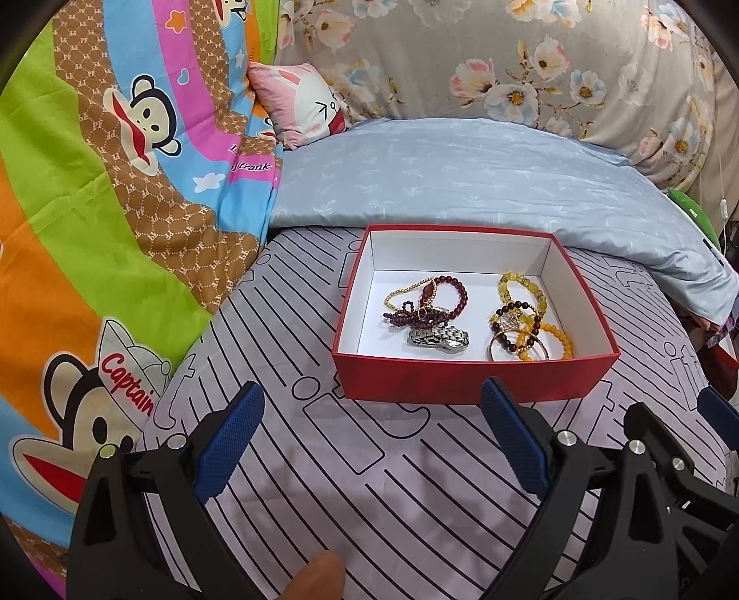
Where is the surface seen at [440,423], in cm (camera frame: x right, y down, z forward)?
(5.5, 9.7, 20.4)

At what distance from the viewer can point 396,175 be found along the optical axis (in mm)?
512

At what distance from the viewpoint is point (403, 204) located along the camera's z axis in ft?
1.365

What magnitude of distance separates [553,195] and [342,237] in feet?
1.350

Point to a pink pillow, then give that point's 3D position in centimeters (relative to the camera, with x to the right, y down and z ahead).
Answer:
[305, 102], at (-20.6, -63.3, 73.3)

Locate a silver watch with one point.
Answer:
(439, 338)

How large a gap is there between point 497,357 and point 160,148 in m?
0.572

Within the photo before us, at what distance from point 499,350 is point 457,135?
81.6 centimetres

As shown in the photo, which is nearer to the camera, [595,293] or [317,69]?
[595,293]

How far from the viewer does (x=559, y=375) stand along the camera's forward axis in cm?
17.4

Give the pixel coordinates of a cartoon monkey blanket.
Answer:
(93, 231)

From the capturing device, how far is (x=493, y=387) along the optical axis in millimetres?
100

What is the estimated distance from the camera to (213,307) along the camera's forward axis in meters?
0.380

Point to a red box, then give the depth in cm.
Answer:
(471,379), 18.5 cm

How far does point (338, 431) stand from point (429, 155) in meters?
0.631

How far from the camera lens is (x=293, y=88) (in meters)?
0.691

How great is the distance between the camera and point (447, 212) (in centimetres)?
38.8

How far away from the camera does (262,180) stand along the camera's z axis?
48.2 cm

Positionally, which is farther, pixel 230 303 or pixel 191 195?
pixel 191 195

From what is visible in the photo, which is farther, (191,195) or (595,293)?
(191,195)

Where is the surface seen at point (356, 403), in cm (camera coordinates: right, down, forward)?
(-1.1, 8.7, 22.7)

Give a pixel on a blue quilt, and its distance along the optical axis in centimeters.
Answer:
(462, 176), 50.4 centimeters
